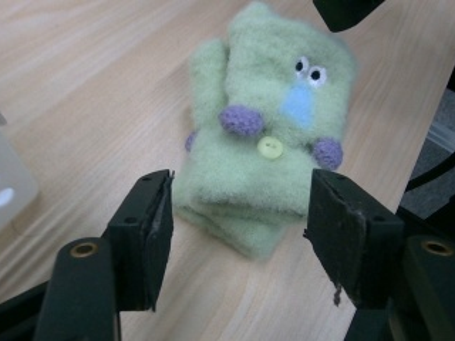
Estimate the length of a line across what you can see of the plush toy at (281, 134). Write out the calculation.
True size ≈ 6.6 cm
Opposite edges: (193, 121), (341, 143)
Apparent size = √((341 - 193)² + (143 - 121)²) = 150 px
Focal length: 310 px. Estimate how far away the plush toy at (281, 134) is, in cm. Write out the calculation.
Distance = focal length · true size / apparent size = 310 · 6.6 / 150 = 13.6 cm
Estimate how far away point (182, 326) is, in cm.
13.2
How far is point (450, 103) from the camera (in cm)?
123.3
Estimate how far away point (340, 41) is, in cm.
15.4
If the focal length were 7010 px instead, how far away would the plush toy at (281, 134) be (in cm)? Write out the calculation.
Distance = focal length · true size / apparent size = 7010 · 6.6 / 150 = 308.4 cm
